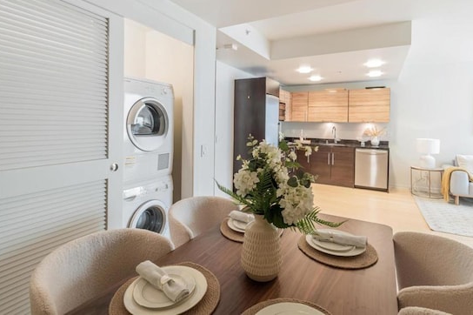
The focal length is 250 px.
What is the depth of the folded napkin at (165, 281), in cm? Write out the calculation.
Opposite edges: (139, 263), (185, 298)
Physical span ≈ 19.4 cm
Apparent span = sqrt((185 - 139)^2 + (298 - 263)^2) = 58 px
Depth = focal length * physical span / apparent span = 250 * 19.4 / 58 = 83.6 cm
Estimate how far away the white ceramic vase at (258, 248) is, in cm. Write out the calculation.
Opposite edges: (261, 215), (261, 282)
Physical span ≈ 25.4 cm
Apparent span = 282 - 215 = 67 px
Depth = focal length * physical span / apparent span = 250 * 25.4 / 67 = 94.8 cm
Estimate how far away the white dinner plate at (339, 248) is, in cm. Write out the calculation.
Opposite edges: (305, 238), (364, 252)
Physical span ≈ 27.2 cm
Apparent span = sqrt((364 - 305)^2 + (252 - 238)^2) = 61 px
Depth = focal length * physical span / apparent span = 250 * 27.2 / 61 = 111.5 cm
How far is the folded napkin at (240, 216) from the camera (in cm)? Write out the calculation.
Opposite edges: (228, 214), (254, 220)
Physical span ≈ 15.0 cm
Apparent span = sqrt((254 - 228)^2 + (220 - 214)^2) = 27 px
Depth = focal length * physical span / apparent span = 250 * 15.0 / 27 = 138.9 cm
